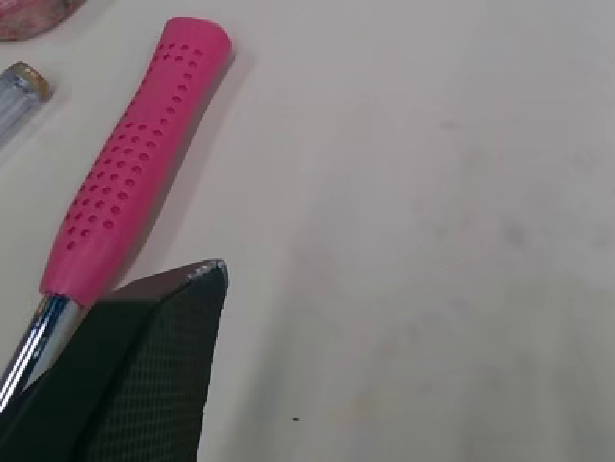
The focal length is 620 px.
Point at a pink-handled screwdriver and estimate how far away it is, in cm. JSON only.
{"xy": [116, 198], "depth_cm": 17.5}
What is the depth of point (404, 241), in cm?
18.2
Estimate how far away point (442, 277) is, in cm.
17.6
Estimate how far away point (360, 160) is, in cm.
19.6
